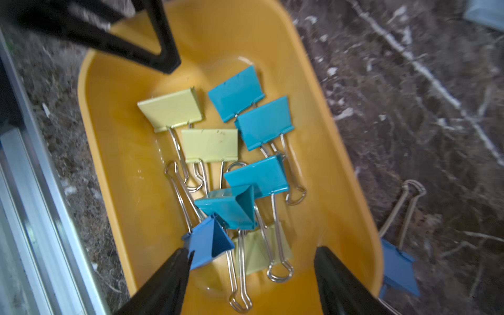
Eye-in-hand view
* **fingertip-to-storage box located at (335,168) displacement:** right 6cm, then up 2cm, then forward 5cm
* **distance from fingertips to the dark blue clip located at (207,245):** 6cm
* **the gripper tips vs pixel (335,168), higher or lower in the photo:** lower
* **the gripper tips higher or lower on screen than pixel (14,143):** lower
